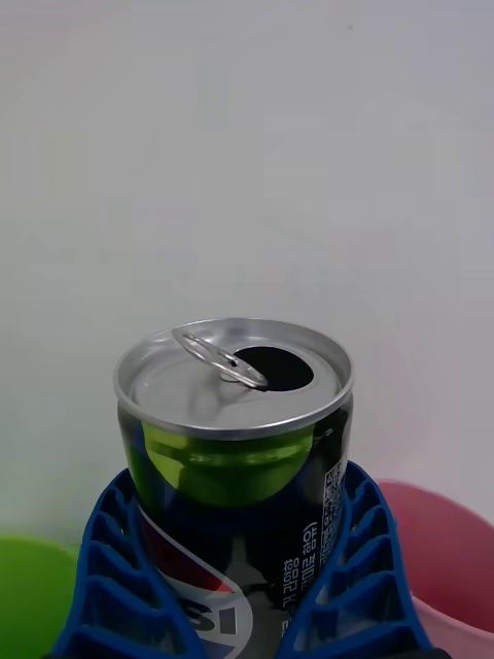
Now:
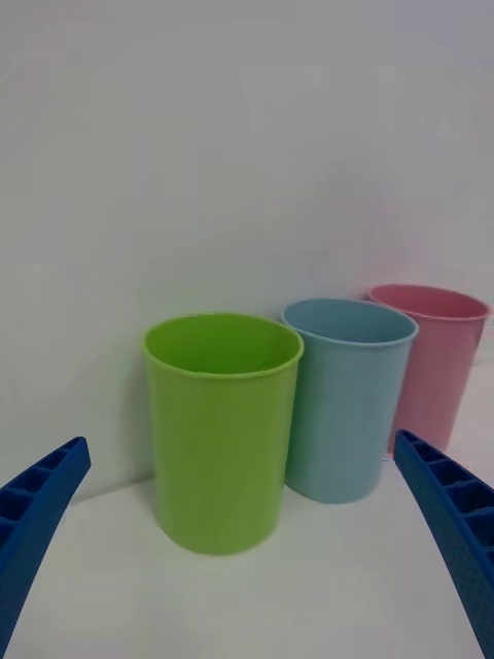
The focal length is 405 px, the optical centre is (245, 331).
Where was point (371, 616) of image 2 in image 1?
out of view
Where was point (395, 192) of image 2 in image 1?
[414, 346]
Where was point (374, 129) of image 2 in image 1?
[394, 246]
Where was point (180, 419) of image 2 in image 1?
out of view
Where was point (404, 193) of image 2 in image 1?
[428, 349]
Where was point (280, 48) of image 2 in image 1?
[246, 81]
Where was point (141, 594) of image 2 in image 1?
out of view
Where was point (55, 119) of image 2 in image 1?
out of view
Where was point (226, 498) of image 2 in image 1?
out of view
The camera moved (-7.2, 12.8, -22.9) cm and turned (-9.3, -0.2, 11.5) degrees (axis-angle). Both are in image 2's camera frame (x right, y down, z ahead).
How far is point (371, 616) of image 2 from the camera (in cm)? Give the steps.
In image 1: out of view, so can't triangulate
Depth ≈ 37.5 cm
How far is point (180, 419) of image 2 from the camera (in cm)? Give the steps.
In image 1: out of view, so can't triangulate
Depth ≈ 36.9 cm
